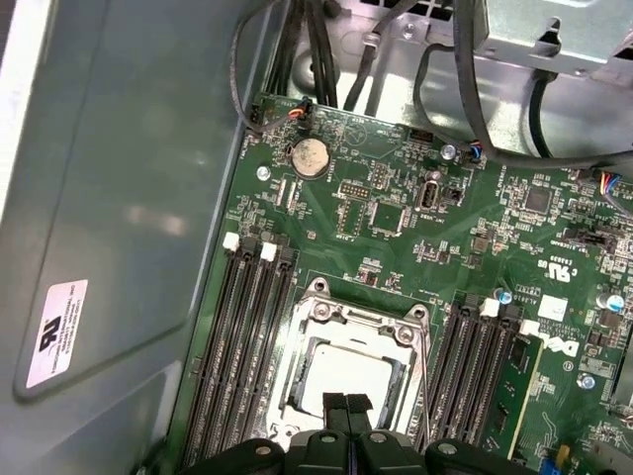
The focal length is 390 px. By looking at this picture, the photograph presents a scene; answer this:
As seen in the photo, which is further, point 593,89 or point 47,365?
point 593,89

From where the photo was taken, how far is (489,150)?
186mm

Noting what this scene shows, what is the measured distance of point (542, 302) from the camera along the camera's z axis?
20.6 cm

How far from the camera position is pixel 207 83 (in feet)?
0.546

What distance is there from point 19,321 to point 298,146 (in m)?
0.149

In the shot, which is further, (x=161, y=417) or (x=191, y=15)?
(x=161, y=417)

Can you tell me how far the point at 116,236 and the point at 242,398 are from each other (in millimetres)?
129

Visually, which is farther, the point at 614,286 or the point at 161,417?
the point at 161,417

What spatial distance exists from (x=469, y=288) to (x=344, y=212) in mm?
79

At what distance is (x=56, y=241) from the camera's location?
0.104 metres

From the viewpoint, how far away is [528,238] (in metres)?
0.206

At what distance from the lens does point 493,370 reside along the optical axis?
0.208m

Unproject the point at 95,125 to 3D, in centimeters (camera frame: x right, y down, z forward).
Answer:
(-6.1, -3.2, 10.7)

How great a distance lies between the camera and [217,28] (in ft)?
0.532

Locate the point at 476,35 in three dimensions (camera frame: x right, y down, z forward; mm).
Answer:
(57, -74, 137)

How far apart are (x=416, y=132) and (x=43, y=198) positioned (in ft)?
0.558

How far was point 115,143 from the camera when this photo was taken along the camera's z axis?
0.385 feet

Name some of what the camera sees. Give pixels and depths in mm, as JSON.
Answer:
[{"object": "cpu cover", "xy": [348, 323], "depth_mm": 209}]
